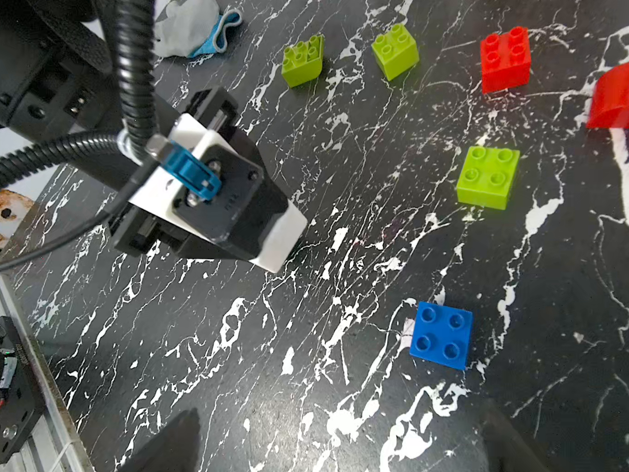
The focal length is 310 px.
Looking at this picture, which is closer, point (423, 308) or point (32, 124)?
point (32, 124)

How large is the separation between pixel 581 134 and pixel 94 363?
0.48 meters

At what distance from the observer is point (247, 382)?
250mm

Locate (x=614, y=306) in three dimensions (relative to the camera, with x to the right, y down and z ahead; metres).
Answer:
(0.164, 0.036, 0.153)

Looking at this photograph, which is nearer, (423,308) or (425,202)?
(423,308)

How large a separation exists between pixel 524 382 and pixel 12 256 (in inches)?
28.51

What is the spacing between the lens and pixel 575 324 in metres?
0.16

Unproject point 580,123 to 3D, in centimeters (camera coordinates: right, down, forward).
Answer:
(17.9, -7.1, 19.5)

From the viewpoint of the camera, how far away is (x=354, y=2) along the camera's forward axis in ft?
1.19

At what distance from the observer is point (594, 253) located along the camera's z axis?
0.544 feet

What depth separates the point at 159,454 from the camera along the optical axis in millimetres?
77

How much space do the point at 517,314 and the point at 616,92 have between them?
0.14m

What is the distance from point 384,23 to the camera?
326mm

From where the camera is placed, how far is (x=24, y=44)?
137mm

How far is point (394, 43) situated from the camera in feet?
0.92

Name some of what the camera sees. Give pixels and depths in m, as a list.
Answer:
- square lime brick [486, 176]: 0.194 m
- blue brick [441, 335]: 0.174 m
- square red brick [505, 60]: 0.220 m

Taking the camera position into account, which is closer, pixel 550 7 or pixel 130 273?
pixel 550 7
